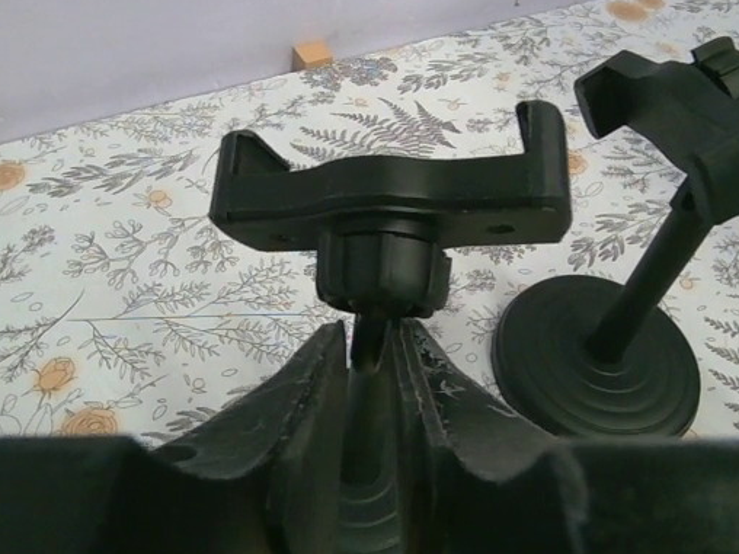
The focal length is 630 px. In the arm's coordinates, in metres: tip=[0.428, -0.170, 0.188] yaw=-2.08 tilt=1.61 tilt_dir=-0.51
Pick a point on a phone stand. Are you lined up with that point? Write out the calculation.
Phone stand: at (390, 197)
Where the gripper would land if lowered straight down: (363, 347)
Offset right in the picture ≈ 0.003 m
Offset up in the picture ≈ 0.019 m
Picture right, in the arm's axes = (cos(yaw), sin(yaw)) = (cos(-2.08), sin(-2.08)) = (-0.487, -0.873)
Picture up, in the arm's axes = (-sin(yaw), cos(yaw)) = (0.873, -0.487)
Move = offset right · picture right + offset up · picture up = 0.003 · (-0.487, -0.873) + 0.019 · (0.873, -0.487) = (0.015, -0.012) m
New position = tip + move = (0.428, -0.170) + (0.015, -0.012) = (0.443, -0.182) m
Distance to move = √(0.015² + (-0.012)²) = 0.019 m
Lined up (within 0.02 m)? 0.019 < 0.02, so yes
